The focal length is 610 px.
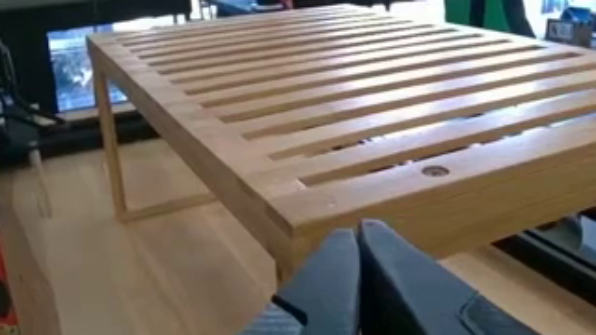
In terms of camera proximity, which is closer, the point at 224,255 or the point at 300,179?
the point at 300,179

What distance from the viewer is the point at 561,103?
25.8 centimetres

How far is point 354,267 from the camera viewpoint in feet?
0.28

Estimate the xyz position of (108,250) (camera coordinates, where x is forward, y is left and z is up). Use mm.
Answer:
(503, 156, -68)

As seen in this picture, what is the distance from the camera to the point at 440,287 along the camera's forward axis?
0.08 metres

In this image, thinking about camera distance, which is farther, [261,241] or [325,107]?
[325,107]

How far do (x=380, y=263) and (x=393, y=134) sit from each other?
156 millimetres

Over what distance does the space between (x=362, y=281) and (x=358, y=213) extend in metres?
0.10

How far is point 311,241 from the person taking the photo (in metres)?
0.17

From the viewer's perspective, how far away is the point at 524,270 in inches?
18.72

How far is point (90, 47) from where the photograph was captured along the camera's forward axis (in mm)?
477

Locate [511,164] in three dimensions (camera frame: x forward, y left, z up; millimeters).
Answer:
(203, -72, 1)

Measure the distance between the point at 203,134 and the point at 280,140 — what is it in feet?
0.11

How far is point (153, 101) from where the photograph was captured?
300mm

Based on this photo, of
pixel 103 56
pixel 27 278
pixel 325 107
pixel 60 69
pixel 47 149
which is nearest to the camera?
pixel 325 107

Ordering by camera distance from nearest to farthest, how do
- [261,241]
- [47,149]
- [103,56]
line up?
[261,241], [103,56], [47,149]

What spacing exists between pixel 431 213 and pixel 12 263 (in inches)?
16.07

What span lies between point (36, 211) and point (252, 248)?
0.762ft

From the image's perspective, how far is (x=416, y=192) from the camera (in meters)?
0.19

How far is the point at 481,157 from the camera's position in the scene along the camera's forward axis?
20.9 cm

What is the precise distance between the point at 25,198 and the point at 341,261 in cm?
59.6

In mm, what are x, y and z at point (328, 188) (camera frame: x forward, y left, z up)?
(191, -10, -7)

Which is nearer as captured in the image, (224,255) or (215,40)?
(215,40)
